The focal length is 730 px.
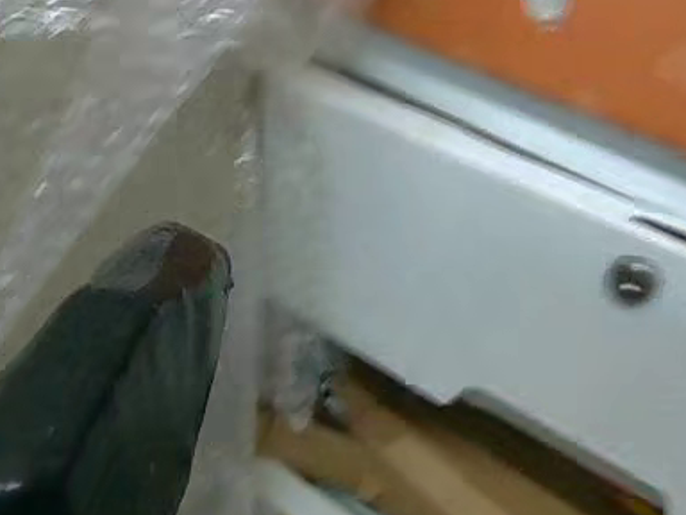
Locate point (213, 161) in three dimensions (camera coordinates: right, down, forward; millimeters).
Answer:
(-51, -38, 291)

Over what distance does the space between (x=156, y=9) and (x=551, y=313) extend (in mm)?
202

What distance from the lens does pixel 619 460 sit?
326 mm

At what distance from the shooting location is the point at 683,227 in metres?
0.275

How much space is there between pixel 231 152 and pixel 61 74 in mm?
97

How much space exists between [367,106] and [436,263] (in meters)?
0.079

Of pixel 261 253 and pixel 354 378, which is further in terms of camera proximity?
pixel 354 378

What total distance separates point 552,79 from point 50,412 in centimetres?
26.9

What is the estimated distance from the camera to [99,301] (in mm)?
75

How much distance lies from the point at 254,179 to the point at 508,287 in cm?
12.2

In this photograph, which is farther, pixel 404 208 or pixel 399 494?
pixel 399 494

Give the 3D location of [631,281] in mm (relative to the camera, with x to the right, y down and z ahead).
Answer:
(116, 10, 285)

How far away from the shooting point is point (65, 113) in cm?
21.5

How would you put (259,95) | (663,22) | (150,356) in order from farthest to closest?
1. (259,95)
2. (663,22)
3. (150,356)

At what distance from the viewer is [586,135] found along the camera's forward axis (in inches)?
11.70

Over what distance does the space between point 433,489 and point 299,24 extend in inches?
11.17

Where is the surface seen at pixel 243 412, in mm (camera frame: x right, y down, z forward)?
(-54, 85, 407)

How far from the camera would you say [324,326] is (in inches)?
15.47

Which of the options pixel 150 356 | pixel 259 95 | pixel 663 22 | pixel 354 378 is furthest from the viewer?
pixel 354 378

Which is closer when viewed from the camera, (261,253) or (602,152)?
(602,152)

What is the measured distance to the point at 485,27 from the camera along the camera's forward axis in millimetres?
299

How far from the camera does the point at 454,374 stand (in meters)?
0.361

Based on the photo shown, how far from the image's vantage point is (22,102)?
209mm
